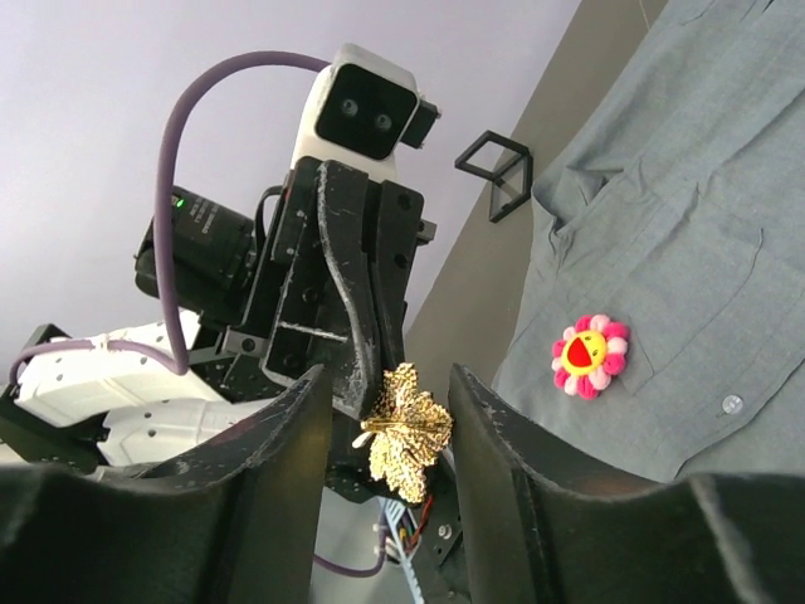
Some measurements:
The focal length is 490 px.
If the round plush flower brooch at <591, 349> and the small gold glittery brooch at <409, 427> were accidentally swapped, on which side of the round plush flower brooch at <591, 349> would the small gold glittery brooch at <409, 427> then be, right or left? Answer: Right
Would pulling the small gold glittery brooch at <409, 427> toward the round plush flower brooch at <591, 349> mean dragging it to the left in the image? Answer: No
